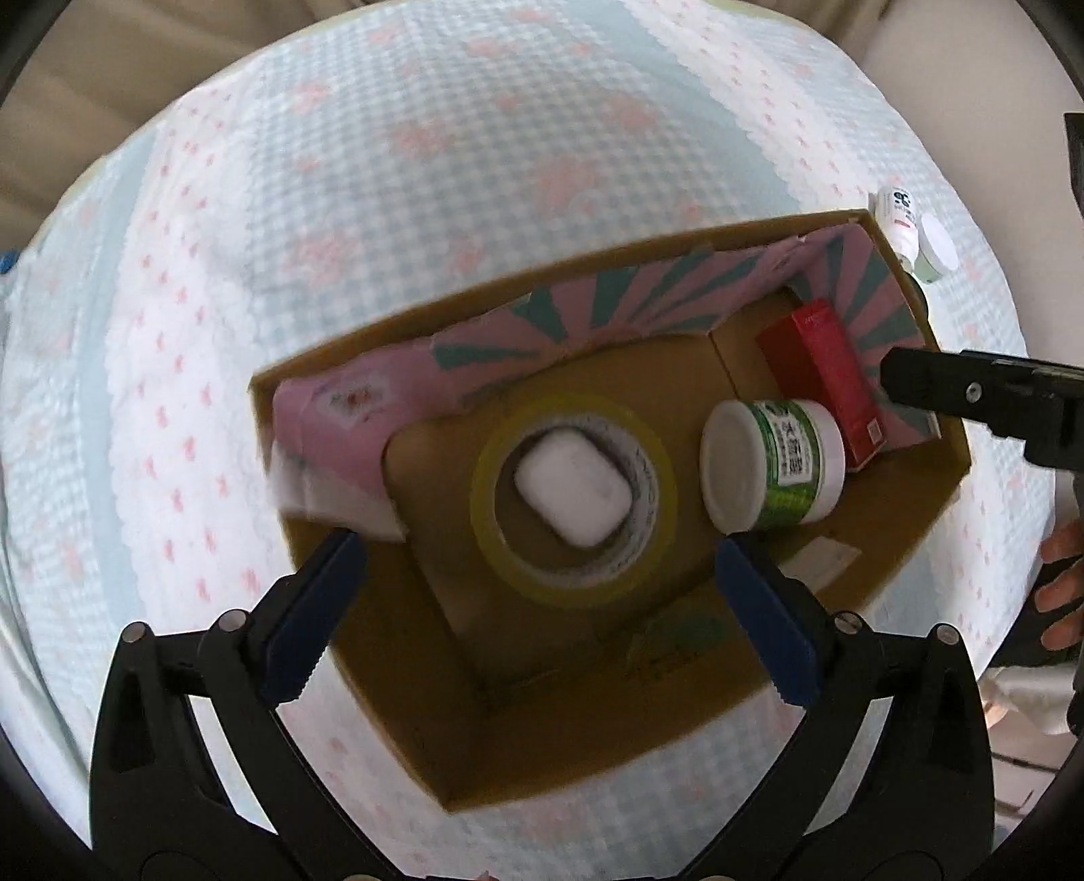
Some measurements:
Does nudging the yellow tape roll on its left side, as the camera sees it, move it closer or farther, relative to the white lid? closer
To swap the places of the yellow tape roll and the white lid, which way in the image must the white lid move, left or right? left
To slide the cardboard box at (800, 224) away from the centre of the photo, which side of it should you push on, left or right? left
